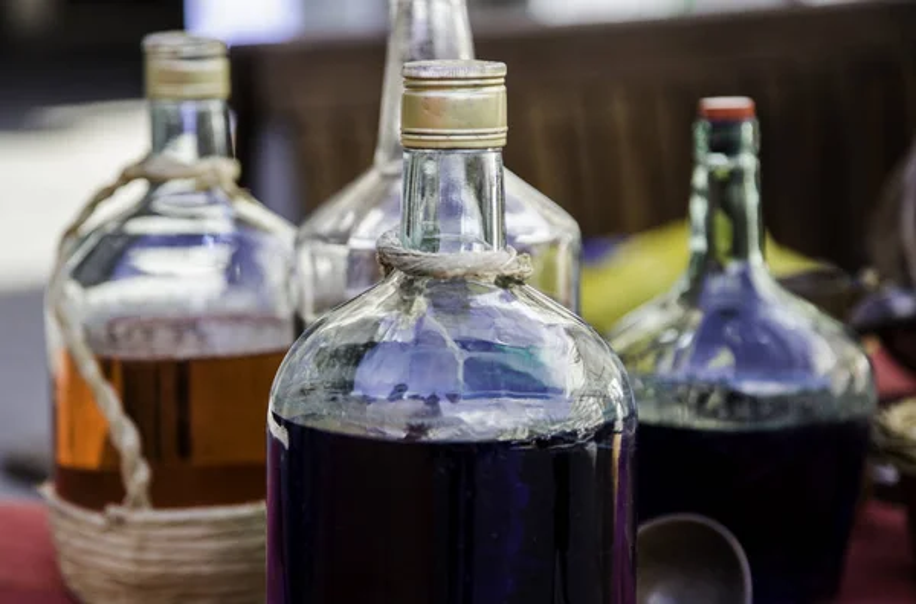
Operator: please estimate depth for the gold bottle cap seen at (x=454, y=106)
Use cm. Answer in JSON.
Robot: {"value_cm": 72.0}
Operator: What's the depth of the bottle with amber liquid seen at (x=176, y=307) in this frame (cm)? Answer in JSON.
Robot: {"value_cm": 89.4}
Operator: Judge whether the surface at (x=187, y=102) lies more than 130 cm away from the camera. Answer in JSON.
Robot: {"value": false}
